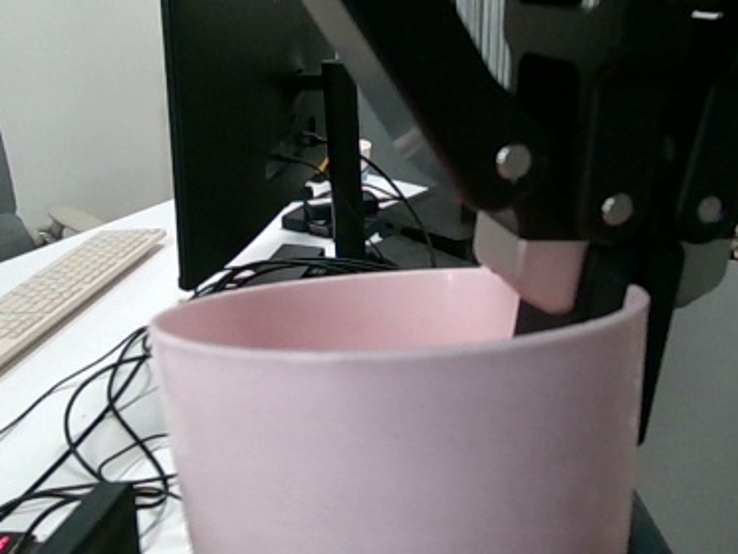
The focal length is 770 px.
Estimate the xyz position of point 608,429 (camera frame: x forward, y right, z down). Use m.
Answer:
(0.102, 0.032, 0.020)

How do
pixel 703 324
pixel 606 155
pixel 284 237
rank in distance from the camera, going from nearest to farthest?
pixel 606 155 → pixel 703 324 → pixel 284 237

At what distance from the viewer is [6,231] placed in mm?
1734

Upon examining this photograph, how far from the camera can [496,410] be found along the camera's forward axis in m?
0.09

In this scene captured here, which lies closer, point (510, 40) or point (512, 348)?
point (512, 348)

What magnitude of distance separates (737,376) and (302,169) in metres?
0.60

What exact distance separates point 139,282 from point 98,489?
103.6 centimetres

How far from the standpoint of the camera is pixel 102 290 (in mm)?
1129

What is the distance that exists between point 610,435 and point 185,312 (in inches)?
2.83

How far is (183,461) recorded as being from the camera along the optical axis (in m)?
0.11

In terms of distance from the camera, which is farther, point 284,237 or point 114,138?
point 114,138

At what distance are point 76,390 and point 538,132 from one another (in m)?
0.87

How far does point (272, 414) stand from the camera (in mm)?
95

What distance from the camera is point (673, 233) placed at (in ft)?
0.42

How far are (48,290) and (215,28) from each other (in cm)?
52.6

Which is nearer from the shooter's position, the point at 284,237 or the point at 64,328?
the point at 64,328

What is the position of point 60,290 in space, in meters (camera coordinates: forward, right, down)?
(1.093, -0.427, 0.018)

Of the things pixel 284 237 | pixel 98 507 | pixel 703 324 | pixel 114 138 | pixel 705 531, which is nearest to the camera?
pixel 98 507

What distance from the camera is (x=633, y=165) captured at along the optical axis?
12.0cm

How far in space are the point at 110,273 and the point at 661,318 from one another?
1.10 m

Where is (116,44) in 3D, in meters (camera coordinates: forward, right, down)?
(2.499, -0.819, -0.755)

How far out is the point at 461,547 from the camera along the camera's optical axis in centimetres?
9.7

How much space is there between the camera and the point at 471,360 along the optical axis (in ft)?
0.30
